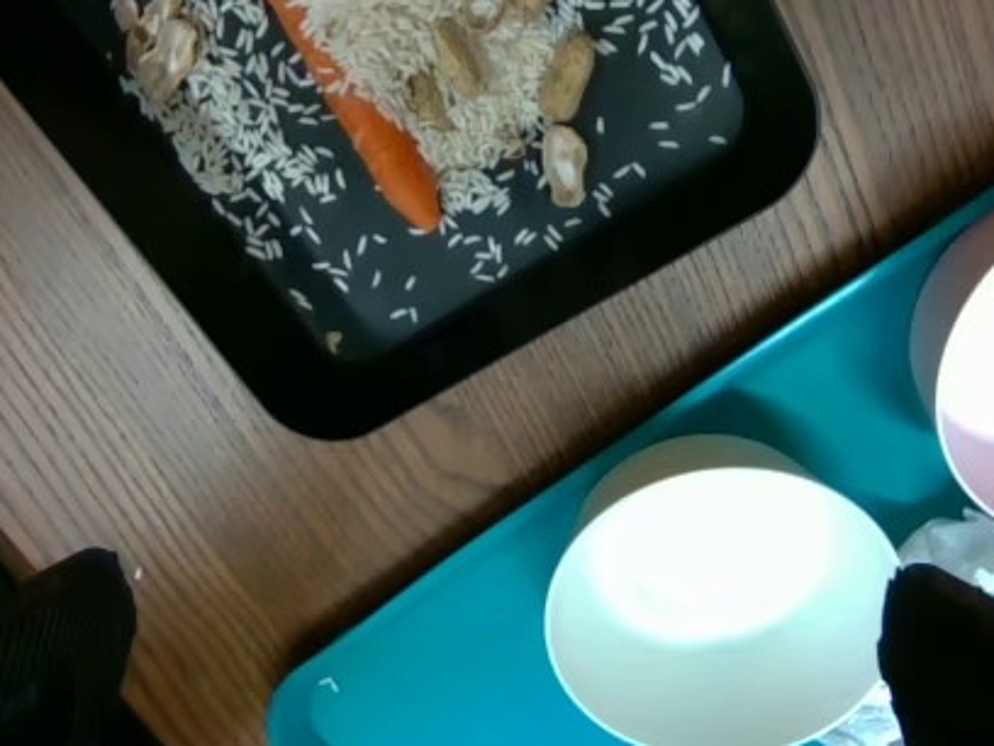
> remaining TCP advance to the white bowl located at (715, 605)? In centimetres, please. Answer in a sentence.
The fingertips would come level with the white bowl located at (715, 605) after a forward move of 15.7 centimetres.
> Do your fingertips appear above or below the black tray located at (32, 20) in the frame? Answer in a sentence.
In the frame, the fingertips are below the black tray located at (32, 20).
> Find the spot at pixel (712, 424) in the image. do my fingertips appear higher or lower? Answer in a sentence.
In the image, the fingertips appear lower than the spot at pixel (712, 424).
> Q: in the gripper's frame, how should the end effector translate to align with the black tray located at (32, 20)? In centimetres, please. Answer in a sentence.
For a straight-on approach to the black tray, shift the end effector 14.5 centimetres to the left and 4.7 centimetres up.
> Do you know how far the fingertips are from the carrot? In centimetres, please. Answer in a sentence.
The gap from the gripper tips to the carrot is around 17.2 centimetres.
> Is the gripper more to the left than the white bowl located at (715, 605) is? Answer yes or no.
yes
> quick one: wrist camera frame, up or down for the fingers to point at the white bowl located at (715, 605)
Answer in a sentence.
In this camera frame, the fingers aim at the white bowl located at (715, 605) once they move down.
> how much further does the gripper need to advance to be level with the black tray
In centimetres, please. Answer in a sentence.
Counting only the direction the gripper points, the black tray is ahead of the jaw tips by 18.3 centimetres.
